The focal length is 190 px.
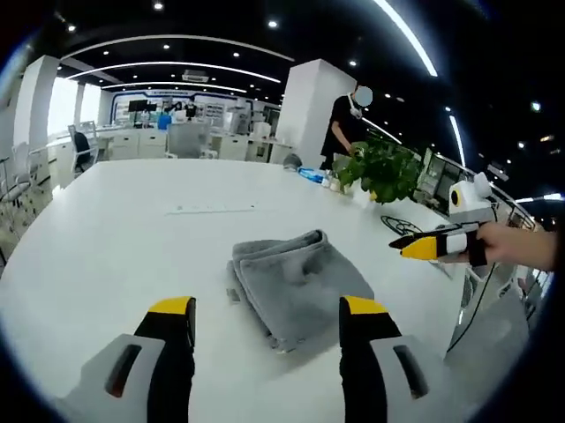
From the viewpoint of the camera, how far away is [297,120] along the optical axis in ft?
10.751

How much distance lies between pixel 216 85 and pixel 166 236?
6.632 meters

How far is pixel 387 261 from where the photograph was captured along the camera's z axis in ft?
1.345

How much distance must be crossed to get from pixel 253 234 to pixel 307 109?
3305 millimetres

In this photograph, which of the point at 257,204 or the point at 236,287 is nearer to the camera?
the point at 236,287

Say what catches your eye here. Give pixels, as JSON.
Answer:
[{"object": "white table", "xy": [115, 230]}]

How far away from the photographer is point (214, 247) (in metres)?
0.332

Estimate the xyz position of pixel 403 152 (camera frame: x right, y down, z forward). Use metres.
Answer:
(0.556, -0.268, 0.643)

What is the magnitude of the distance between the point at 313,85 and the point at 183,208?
3461mm

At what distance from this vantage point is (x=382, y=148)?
659 mm

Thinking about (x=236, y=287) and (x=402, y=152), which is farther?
(x=402, y=152)

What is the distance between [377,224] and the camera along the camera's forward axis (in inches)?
24.75

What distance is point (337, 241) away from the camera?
45.0 cm

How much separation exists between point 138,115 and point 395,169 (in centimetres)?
605.9

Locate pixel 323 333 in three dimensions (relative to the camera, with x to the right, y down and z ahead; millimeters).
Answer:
(64, 161, 209)

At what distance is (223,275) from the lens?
27.5cm

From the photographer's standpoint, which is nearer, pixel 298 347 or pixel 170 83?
pixel 298 347

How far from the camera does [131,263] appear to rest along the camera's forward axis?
0.763 feet
